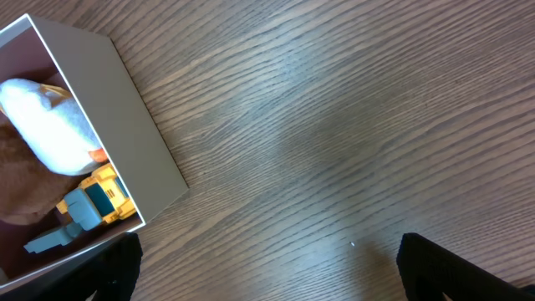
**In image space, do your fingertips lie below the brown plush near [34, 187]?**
Yes

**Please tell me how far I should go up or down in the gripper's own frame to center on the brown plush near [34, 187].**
7.4 centimeters down

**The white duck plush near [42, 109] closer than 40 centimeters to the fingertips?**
Yes

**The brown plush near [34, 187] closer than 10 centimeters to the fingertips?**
No

